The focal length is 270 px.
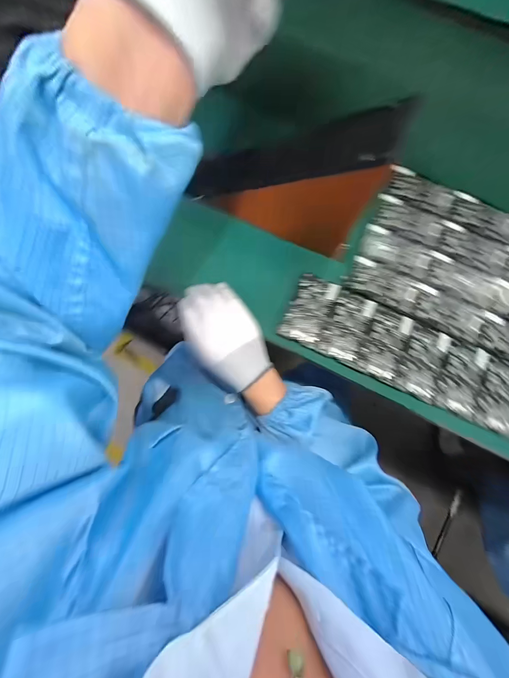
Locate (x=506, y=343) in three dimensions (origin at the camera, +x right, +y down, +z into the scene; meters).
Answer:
(0.359, 0.007, 0.380)

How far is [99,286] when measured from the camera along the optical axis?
20.1cm

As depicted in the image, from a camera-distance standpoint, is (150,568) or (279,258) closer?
(150,568)

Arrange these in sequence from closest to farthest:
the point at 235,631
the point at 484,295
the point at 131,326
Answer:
the point at 235,631, the point at 484,295, the point at 131,326

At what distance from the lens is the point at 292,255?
0.37m

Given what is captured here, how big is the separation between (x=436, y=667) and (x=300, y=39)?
2.286 ft

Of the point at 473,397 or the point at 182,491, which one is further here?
the point at 473,397

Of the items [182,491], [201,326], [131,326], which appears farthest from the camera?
[131,326]

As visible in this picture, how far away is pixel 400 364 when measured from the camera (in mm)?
368

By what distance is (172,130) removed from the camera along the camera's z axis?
0.15 meters

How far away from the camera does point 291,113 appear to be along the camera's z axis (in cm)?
47.1

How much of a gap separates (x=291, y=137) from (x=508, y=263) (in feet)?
1.37

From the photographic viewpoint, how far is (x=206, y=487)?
0.19 metres

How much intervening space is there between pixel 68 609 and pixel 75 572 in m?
0.01

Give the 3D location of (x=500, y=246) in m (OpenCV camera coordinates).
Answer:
(0.374, -0.141, 0.405)

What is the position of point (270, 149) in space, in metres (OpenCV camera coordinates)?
(0.031, -0.355, 0.500)

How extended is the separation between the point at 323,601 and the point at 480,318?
40.4 centimetres

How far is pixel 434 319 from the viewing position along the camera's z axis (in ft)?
1.26

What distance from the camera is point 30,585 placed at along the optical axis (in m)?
0.10

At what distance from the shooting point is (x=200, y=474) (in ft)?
0.66

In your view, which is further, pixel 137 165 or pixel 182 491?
pixel 182 491

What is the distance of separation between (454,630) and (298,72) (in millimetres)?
684

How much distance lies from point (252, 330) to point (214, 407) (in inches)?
6.19
